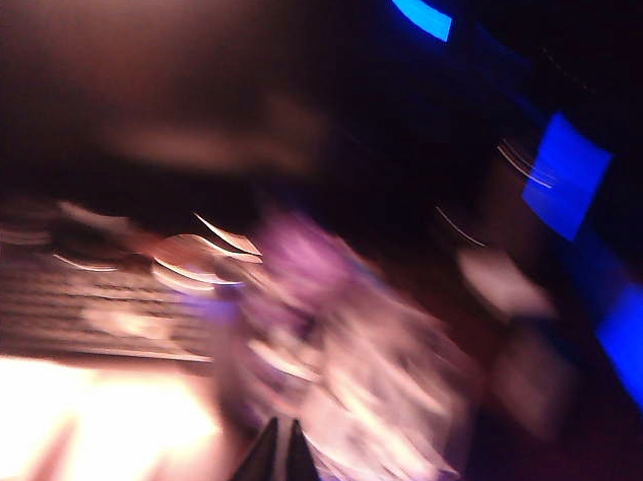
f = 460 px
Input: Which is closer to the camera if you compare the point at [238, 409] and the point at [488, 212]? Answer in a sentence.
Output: Of the two, the point at [238, 409] and the point at [488, 212], the one nearest the camera is the point at [238, 409].
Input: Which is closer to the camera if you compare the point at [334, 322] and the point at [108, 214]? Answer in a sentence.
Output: Of the two, the point at [334, 322] and the point at [108, 214], the one nearest the camera is the point at [334, 322].
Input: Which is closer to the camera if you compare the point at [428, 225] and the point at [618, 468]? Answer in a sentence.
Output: Of the two, the point at [428, 225] and the point at [618, 468], the one nearest the camera is the point at [618, 468].
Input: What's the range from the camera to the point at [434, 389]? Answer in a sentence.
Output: Along the camera's viewing axis, the point at [434, 389] is 500 mm out.
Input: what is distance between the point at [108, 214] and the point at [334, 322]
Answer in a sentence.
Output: The point at [108, 214] and the point at [334, 322] sit about 479 mm from each other.
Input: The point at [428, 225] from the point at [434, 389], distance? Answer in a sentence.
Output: The estimated distance from the point at [434, 389] to the point at [428, 225] is 410 mm.
